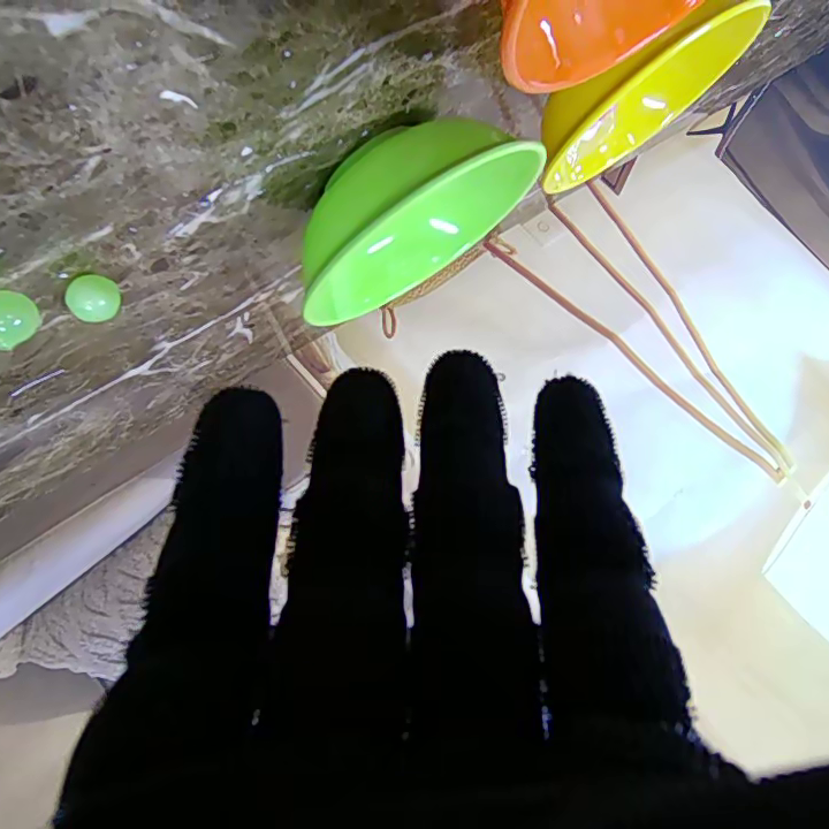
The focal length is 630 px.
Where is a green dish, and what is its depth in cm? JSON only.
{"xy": [427, 185], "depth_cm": 26.3}
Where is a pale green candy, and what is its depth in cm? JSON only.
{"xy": [8, 318], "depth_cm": 22.5}
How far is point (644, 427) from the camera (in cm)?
75.9
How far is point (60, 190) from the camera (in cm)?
20.1
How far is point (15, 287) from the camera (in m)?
0.23
